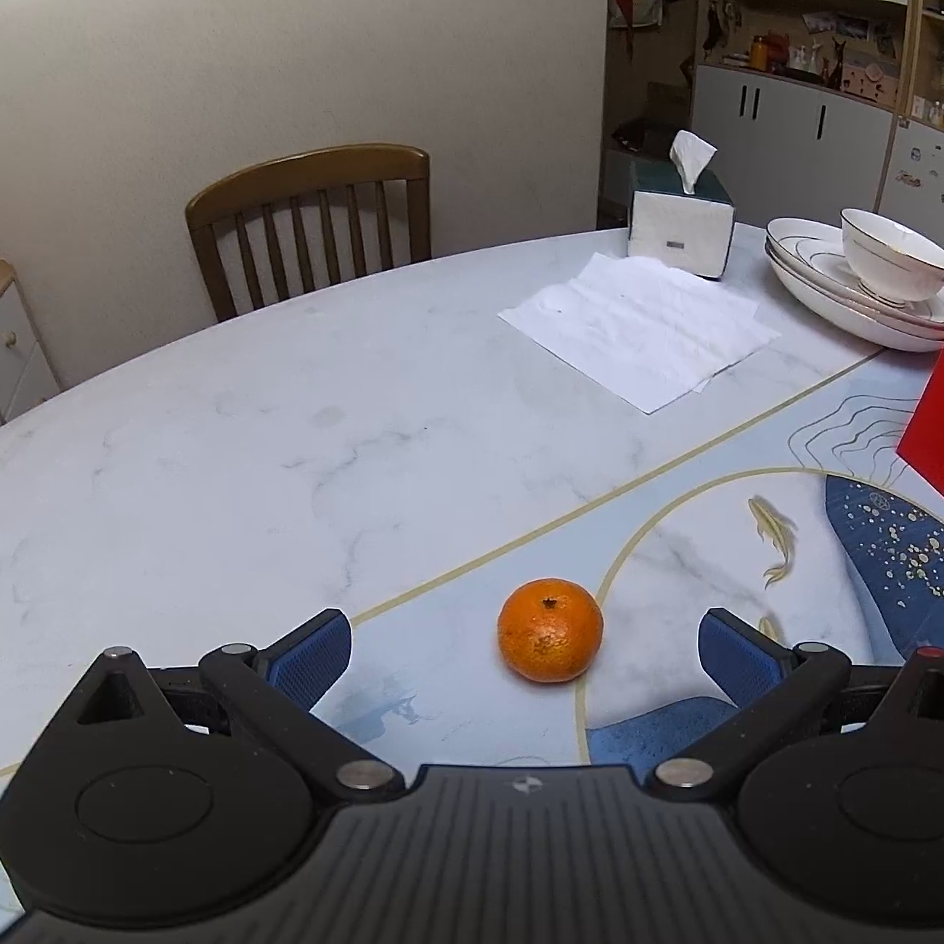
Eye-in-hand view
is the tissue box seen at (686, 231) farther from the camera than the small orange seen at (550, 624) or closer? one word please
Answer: farther
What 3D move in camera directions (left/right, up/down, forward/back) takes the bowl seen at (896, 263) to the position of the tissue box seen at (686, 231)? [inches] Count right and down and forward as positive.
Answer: -5.9, -1.7, 3.4
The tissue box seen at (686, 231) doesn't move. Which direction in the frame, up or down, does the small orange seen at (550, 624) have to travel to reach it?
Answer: up
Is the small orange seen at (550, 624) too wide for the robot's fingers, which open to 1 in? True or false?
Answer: True
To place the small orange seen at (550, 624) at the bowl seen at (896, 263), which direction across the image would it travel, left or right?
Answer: right
